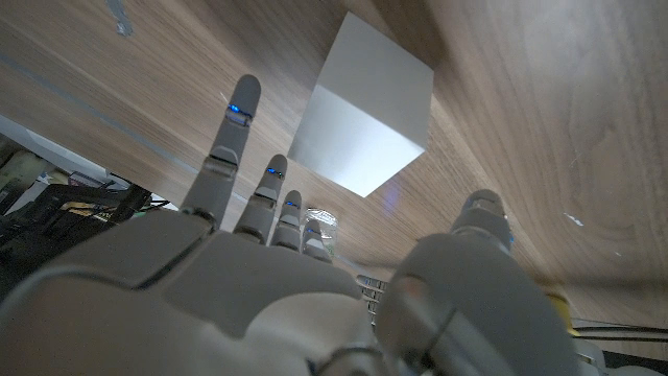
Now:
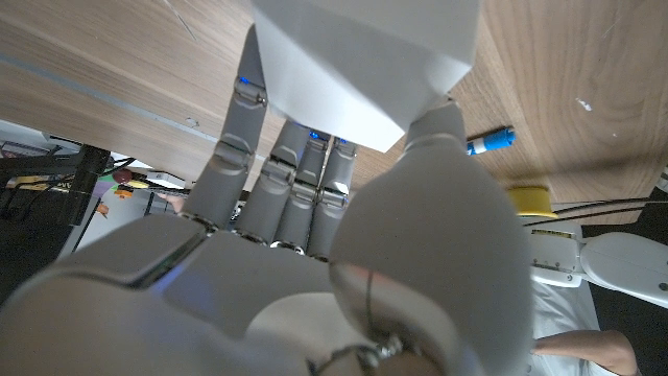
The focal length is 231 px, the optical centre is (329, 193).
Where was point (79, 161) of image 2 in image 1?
[125, 196]
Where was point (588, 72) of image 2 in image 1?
[567, 192]
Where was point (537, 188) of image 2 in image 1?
[553, 297]
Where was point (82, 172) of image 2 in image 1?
[123, 206]
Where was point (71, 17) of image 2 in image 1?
[159, 100]
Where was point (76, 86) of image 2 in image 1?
[145, 141]
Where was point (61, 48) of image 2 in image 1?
[144, 117]
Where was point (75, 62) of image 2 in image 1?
[150, 126]
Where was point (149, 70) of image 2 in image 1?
[201, 139]
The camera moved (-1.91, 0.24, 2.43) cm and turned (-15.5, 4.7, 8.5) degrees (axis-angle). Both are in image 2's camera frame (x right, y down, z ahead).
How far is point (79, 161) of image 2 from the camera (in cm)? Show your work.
In image 1: (125, 196)
Lens distortion: small
Without the rotation = (125, 196) rotated by (15.5, -4.7, -8.5) degrees = (83, 165)
Shift in x = 83 - 79 = 4 px, too small to triangulate
Estimated depth ~ 49.7 cm
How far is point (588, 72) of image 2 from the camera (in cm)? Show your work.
In image 1: (567, 192)
Lens distortion: small, but non-square pixels can throw off triangulation
Estimated depth ~ 18.2 cm
